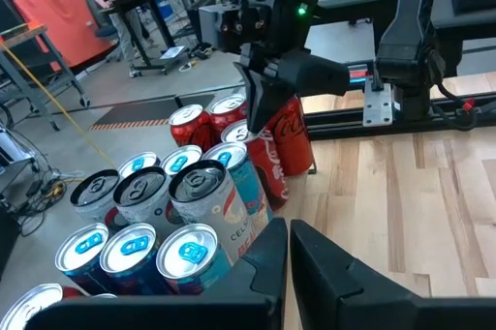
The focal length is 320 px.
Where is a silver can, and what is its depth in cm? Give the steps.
Pixel: (141, 197)
Edges: (129, 221), (167, 191)
Size in the image = √((167 − 129)² + (221 − 191)²) = 48 px
Physical size ≈ 4.4 cm
Distance from the camera = focal length × physical size / size in the image = 320 × 4.4 / 48 = 29.3 cm
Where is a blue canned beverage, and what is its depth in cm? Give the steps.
Pixel: (193, 264)
Edges: (165, 280), (217, 239)
Size in the image = √((217 − 165)² + (280 − 239)²) = 66 px
Physical size ≈ 4.8 cm
Distance from the camera = focal length × physical size / size in the image = 320 × 4.8 / 66 = 23.3 cm
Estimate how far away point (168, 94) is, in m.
3.46
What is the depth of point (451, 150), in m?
0.49
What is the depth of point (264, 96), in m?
0.34
